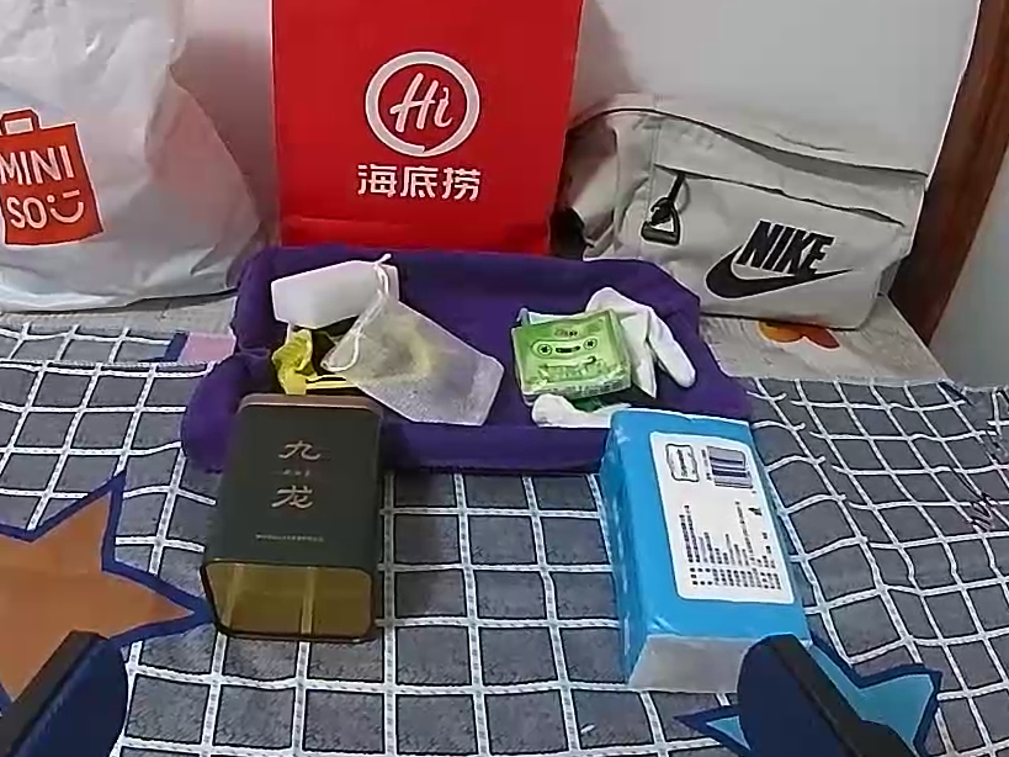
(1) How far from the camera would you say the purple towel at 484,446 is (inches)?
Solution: Estimated at 17.5 inches.
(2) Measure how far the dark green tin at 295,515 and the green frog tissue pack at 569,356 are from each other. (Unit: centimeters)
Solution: roughly 23.8 centimeters
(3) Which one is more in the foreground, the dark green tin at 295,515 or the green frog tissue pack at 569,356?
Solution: Looks like the dark green tin.
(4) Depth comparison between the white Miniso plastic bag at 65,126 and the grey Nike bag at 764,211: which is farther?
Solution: The more distant is the grey Nike bag.
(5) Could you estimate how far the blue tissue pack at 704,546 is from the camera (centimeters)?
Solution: I'd estimate 35.7 centimeters.
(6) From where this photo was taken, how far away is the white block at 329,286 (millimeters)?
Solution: Depth: 515 millimeters.
